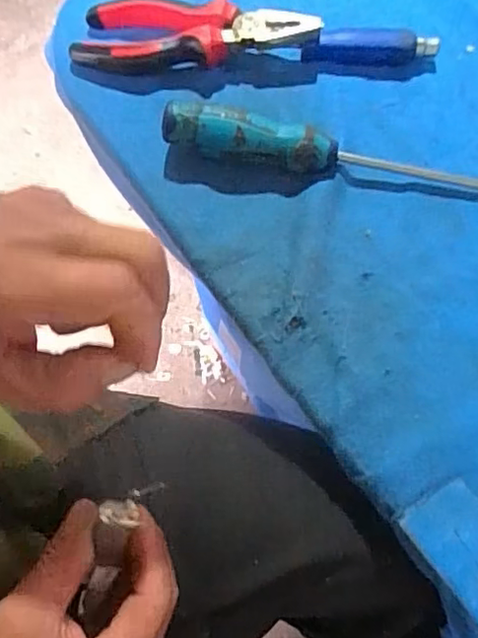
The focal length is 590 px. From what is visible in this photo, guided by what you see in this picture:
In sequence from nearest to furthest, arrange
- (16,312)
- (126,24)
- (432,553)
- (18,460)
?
1. (16,312)
2. (432,553)
3. (18,460)
4. (126,24)

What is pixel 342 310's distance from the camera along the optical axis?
0.349 meters

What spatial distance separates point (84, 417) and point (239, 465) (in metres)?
0.105

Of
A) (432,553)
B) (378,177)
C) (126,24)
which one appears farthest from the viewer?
(126,24)

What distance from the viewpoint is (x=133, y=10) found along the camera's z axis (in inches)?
16.57

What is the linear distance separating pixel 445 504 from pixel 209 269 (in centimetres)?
18.9

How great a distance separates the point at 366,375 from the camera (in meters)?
0.333

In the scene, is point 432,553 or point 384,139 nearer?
point 432,553

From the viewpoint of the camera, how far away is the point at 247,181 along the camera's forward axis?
1.251 feet

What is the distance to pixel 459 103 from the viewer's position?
0.410m

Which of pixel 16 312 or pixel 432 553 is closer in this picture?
pixel 16 312

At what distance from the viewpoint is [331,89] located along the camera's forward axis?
412 mm

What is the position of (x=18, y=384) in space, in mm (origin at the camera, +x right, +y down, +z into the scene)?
(-88, 27, 232)

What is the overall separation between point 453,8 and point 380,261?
8.19 inches

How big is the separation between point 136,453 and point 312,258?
0.162 m

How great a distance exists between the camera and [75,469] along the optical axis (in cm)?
35.3

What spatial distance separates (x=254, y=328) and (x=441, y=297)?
0.370 feet

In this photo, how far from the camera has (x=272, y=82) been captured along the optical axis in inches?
16.44

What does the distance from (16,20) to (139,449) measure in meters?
1.283

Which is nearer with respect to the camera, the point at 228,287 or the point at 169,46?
the point at 228,287

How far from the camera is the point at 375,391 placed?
0.330 meters

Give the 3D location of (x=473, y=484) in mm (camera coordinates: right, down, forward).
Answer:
(125, 89, 309)

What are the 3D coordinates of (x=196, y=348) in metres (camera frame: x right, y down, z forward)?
(-0.074, 0.055, 1.018)
